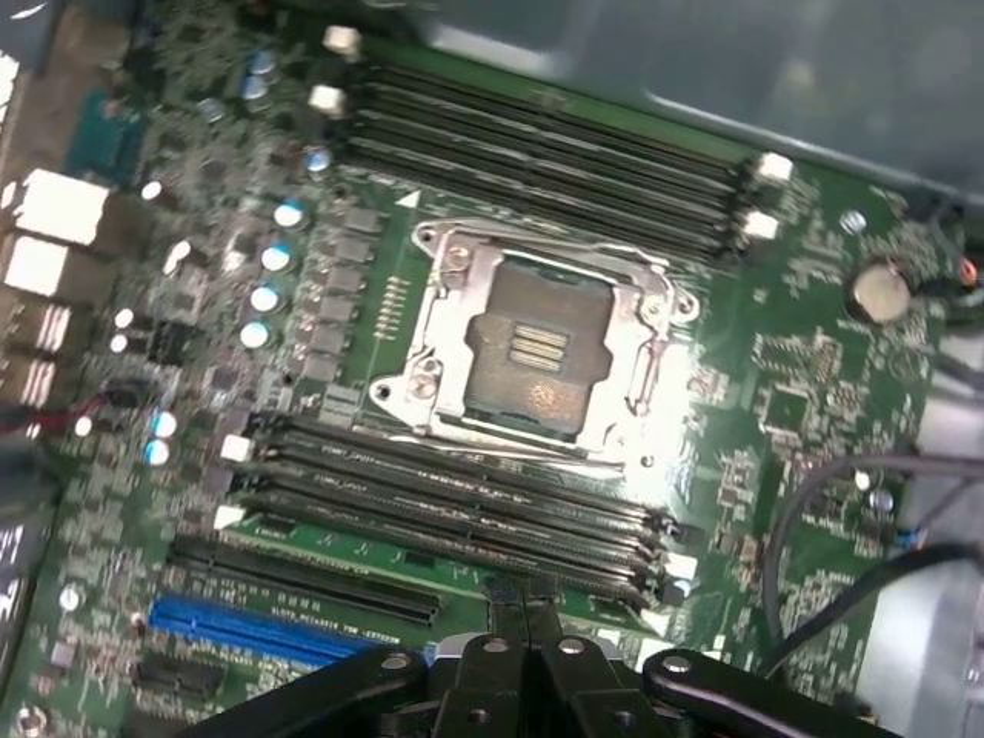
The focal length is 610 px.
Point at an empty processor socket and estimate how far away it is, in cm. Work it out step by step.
Pixel: (531, 346)
Endpoints: (417, 320), (656, 371)
Apparent size = √((656 − 417)² + (371 − 320)²) = 244 px
Real size ≈ 8.4 cm
Distance = focal length × real size / apparent size = 610 × 8.4 / 244 = 21.0 cm
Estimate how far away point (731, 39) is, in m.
0.168
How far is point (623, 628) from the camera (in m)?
0.196
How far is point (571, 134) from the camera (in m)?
0.209
